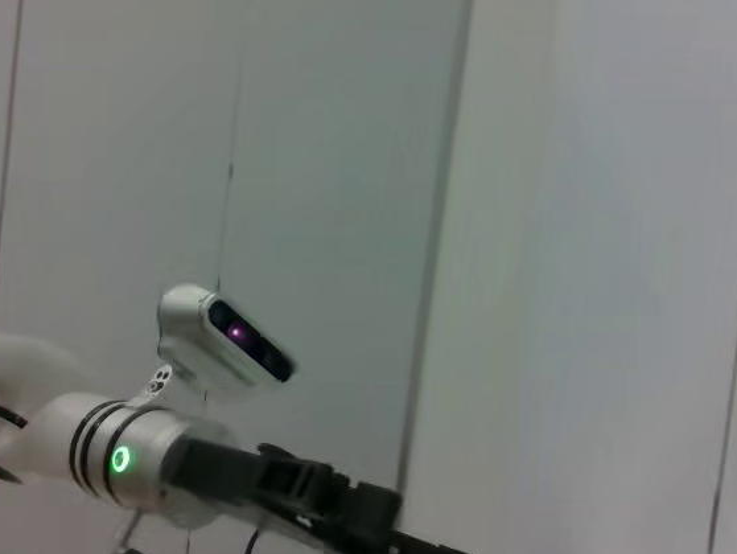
I want to know how far the surface at 654,392 is from the camera. Report lengths in feet.
Answer:
2.2 ft.
How far into the scene is the surface at 20,119, counting from the camera (feet)?
Answer:
4.5 ft.
For this image, is the camera closer to the surface at 473,299 or not, when compared with the surface at 425,113? Return a boolean.
Answer:
True
distance camera the surface at 333,452
Report lengths in feet.
Answer:
4.8 ft.
what is distance of the surface at 591,373 to the camera
Report lengths in feet.
Answer:
2.6 ft.
At what distance from the camera does the surface at 124,317 appear (feet)?
Answer:
4.6 ft.
